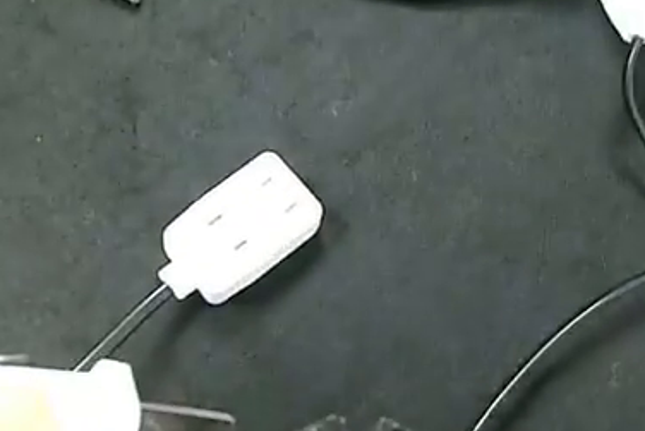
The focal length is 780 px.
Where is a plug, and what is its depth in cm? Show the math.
Position in the image: (261, 213)
Opposite edges: (168, 286), (302, 182)
Apparent span = sqrt((302 - 168)^2 + (286 - 182)^2) = 170 px
True span ≈ 5.7 cm
Depth = focal length * true span / apparent span = 780 * 5.7 / 170 = 26.2 cm
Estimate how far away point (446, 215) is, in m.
0.292
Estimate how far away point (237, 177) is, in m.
0.266
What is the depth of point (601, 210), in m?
0.299
